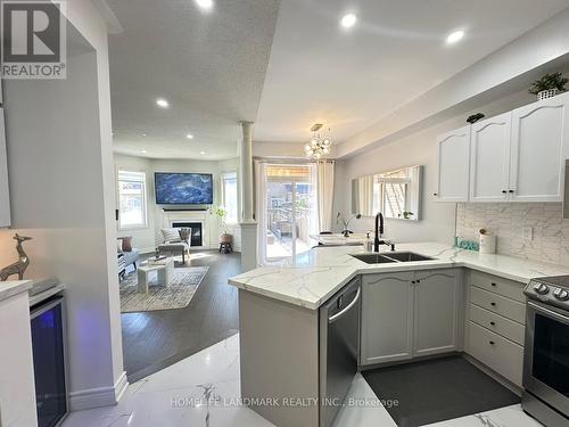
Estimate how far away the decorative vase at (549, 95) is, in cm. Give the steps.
Endpoints: (536, 97), (559, 90)
Actual size ≈ 17.4 cm
Apparent size = √((559 − 536)² + (97 − 90)²) = 24 px
Focal length ≈ 250 px
Depth = focal length × actual size ÷ apparent size = 250 × 17.4 ÷ 24 = 181.2 cm
